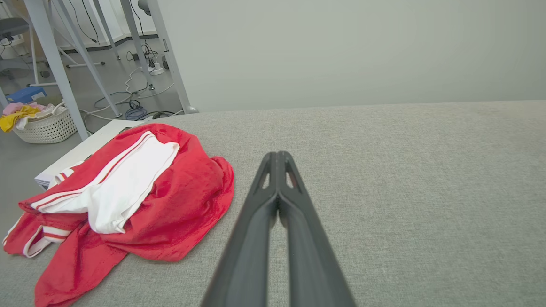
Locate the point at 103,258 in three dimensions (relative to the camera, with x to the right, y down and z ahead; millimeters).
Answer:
(-172, 107, 227)

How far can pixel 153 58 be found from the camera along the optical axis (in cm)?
193.3

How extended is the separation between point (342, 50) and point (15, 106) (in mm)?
1538

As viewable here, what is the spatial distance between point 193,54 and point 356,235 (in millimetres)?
616

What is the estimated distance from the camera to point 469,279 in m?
0.198

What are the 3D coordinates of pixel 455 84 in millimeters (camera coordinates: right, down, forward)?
(505, -192, 624)

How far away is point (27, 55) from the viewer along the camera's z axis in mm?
1937

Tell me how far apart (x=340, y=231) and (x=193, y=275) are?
0.151 m

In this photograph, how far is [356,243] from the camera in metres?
0.229

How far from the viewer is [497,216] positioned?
236 mm

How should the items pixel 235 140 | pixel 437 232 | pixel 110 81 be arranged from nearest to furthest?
pixel 437 232
pixel 235 140
pixel 110 81

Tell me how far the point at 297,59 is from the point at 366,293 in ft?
1.829

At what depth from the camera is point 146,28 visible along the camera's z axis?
2.329 m

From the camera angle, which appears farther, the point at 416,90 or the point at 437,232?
the point at 416,90

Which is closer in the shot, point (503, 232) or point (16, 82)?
point (503, 232)

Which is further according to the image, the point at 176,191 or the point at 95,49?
the point at 95,49

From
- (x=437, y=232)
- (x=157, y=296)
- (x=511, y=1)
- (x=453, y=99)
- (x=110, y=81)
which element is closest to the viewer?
(x=157, y=296)

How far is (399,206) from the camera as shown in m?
0.255

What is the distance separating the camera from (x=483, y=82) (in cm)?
61.5

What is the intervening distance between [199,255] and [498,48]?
809 mm

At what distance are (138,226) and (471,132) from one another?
461 mm

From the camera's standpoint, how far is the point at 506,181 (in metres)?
0.269

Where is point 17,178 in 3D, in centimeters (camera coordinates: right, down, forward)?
(-109.9, 11.2, 91.1)
